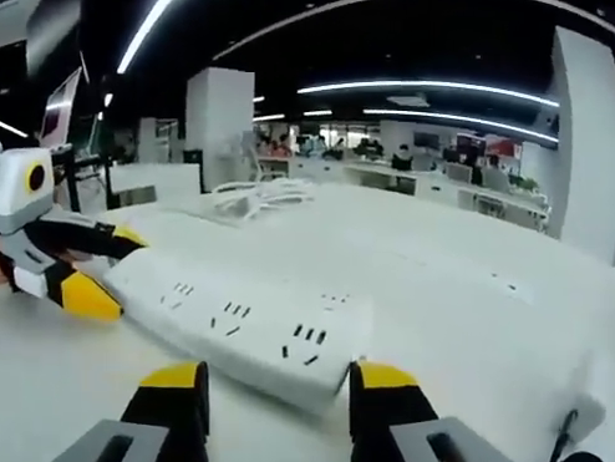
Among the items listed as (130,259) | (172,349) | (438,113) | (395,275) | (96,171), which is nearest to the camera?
(172,349)

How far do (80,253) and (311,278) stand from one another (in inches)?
9.25

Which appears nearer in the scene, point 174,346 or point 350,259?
point 174,346

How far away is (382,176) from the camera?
280.0 centimetres

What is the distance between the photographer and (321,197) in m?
0.678

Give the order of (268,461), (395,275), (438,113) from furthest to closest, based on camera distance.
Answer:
(438,113) > (395,275) > (268,461)

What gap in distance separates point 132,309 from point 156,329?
0.096ft

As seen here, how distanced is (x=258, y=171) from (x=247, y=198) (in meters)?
2.718

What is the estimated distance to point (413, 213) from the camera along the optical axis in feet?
1.920

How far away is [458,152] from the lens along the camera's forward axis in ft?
13.665

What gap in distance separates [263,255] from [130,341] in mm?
176

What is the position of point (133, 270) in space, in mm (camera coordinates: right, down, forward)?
(-138, 30, 174)

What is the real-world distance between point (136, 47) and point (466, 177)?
16.643ft

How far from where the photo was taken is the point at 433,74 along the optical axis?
3507 millimetres

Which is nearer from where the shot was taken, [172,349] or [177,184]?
[172,349]

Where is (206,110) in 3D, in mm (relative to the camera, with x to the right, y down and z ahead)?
(-1681, -2119, 3929)

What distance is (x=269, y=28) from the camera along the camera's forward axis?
2817 mm

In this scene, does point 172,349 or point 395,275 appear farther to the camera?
point 395,275

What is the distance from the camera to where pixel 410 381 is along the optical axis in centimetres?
8.0

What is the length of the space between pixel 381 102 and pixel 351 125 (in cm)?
78.0

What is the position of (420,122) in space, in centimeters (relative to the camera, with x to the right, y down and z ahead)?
(224.4, -213.8, 450.9)

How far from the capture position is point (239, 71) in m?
4.067

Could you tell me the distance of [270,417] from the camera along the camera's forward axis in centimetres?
9.9
